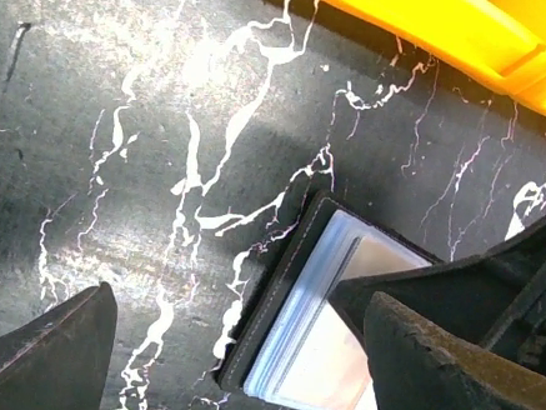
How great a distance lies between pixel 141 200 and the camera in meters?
0.213

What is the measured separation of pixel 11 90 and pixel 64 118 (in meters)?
0.019

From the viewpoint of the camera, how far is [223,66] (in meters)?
0.218

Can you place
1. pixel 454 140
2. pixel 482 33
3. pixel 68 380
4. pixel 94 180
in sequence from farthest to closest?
pixel 454 140 > pixel 482 33 > pixel 94 180 > pixel 68 380

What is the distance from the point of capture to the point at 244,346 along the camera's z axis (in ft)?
0.802

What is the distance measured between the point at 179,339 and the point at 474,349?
0.157 metres

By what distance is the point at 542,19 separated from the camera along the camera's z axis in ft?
0.807

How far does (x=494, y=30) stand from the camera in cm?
22.4

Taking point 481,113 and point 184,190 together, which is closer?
point 184,190

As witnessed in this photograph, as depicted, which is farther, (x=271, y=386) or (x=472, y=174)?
(x=472, y=174)

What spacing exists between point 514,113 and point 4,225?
263 mm

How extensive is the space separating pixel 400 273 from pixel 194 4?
13.1cm

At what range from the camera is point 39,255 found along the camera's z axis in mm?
198

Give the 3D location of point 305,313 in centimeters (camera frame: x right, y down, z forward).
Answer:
(1.5, 5.0, 25.0)

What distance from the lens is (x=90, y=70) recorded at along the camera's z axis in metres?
0.194

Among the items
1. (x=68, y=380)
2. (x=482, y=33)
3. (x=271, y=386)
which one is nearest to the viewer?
(x=68, y=380)

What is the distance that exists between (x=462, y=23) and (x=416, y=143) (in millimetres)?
70

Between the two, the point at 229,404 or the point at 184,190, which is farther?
the point at 229,404

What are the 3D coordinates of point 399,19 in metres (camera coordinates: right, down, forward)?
(0.047, -0.070, 0.211)

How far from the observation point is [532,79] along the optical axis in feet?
0.817

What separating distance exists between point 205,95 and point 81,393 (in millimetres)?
132

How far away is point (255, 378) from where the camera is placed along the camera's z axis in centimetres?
24.7

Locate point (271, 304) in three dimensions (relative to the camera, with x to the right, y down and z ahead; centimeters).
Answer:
(-0.1, 4.5, 24.4)
